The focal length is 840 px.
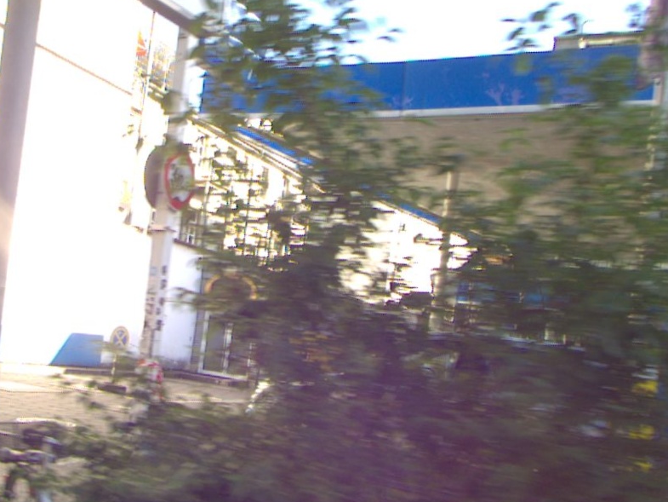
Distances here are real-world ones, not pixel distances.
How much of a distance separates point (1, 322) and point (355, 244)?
196 centimetres

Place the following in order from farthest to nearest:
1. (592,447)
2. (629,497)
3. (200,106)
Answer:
(200,106), (592,447), (629,497)

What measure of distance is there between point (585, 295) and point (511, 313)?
9.4 inches

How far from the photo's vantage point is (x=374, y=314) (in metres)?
3.28

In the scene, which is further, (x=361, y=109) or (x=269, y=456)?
(x=269, y=456)

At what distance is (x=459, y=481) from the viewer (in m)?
3.01

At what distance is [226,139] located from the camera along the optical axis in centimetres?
326

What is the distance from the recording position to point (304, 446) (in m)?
2.63

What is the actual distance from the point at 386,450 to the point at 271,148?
1.11 meters

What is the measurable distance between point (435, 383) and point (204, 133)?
4.39 ft

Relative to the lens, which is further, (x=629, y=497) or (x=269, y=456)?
(x=269, y=456)

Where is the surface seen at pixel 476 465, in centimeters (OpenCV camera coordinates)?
(47, 69, 287)

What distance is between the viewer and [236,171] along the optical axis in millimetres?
3159

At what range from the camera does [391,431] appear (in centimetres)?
308

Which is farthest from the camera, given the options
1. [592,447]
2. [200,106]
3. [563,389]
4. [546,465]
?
[200,106]

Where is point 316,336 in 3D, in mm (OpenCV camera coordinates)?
(-68, 298, 3061)

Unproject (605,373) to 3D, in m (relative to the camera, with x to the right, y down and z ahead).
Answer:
(0.87, 0.39, 2.89)

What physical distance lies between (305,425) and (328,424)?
0.14 meters

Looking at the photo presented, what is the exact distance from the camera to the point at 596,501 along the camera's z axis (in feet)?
7.73

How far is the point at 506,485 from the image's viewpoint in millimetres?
2622

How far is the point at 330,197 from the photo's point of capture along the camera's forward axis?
289 cm

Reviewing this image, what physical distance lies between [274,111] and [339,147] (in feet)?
0.88

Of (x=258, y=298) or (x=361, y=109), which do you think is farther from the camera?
(x=258, y=298)
